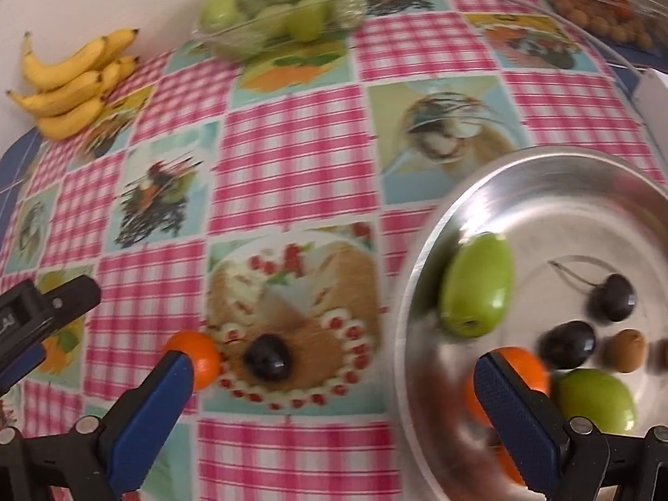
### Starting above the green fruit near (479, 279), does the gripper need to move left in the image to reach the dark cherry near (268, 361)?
yes

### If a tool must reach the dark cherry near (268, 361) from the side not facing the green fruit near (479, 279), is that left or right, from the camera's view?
left

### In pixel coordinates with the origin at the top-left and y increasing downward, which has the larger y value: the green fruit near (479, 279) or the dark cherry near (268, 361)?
the dark cherry

